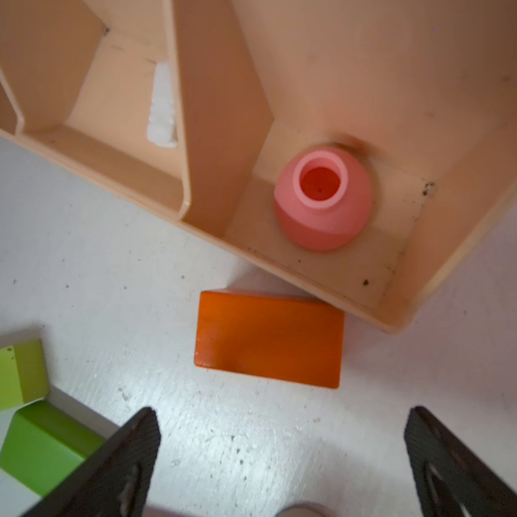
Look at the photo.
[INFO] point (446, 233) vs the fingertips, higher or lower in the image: higher
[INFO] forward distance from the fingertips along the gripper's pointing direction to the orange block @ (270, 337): 2.9 centimetres
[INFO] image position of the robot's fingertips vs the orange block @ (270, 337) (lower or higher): lower
